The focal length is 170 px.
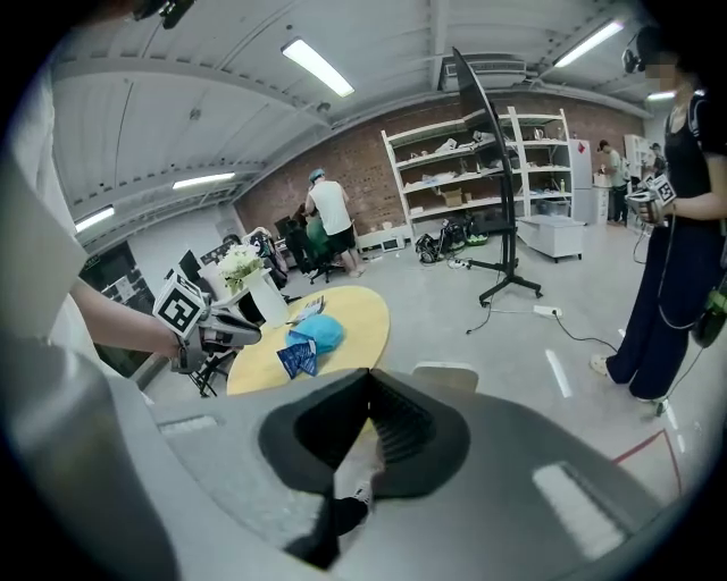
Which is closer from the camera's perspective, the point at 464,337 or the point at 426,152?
the point at 464,337

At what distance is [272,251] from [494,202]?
10.923ft

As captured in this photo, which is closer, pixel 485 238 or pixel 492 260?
pixel 492 260

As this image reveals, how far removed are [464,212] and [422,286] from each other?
189.2 cm

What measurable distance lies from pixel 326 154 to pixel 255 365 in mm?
3836

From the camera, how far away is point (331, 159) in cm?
296.8

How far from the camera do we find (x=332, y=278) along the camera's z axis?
296.3 cm

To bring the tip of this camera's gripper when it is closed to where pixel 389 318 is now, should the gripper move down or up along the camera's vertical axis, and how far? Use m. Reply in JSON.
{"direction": "down", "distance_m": 0.040}

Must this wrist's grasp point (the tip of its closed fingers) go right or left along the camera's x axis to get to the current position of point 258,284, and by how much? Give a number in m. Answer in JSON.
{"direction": "left", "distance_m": 0.404}

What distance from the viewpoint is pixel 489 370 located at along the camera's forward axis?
33.31 inches

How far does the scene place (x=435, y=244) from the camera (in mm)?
2362

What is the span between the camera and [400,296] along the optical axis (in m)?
1.852

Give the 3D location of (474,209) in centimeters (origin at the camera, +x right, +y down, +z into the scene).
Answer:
(185.4, -133.3, 259.7)

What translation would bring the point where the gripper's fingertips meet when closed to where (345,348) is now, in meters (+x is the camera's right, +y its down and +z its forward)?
(-0.051, 0.112, 0.320)

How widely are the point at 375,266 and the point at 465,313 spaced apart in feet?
5.823

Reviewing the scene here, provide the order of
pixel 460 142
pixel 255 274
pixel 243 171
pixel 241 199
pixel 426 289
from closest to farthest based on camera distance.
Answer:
1. pixel 255 274
2. pixel 426 289
3. pixel 460 142
4. pixel 243 171
5. pixel 241 199

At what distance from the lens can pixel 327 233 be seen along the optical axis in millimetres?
2303

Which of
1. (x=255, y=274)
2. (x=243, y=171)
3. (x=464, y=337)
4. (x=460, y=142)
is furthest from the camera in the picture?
(x=243, y=171)

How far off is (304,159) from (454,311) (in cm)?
397.2

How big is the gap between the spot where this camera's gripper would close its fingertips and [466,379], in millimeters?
447

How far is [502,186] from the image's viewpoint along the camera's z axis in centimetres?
112.7

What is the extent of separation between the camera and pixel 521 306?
111.6 cm

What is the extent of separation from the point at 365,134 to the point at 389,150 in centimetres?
93.8

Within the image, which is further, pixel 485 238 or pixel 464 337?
pixel 485 238

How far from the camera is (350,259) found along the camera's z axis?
2583mm

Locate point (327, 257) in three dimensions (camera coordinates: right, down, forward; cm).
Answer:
(-68.3, -47.4, 281.2)

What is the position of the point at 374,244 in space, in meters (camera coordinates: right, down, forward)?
(0.125, -0.880, 3.644)
